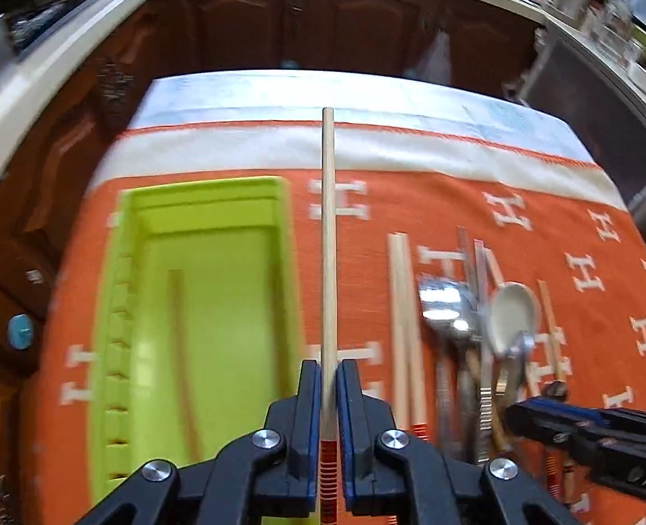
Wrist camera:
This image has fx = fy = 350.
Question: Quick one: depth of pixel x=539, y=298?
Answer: Maybe 265 millimeters.

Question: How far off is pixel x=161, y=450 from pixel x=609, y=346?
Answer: Close to 386 millimeters.

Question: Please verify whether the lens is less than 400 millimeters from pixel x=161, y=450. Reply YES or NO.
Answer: YES

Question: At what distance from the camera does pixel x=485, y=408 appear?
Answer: The camera is 199 millimeters from pixel x=485, y=408.

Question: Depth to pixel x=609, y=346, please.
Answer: Around 247 millimeters.

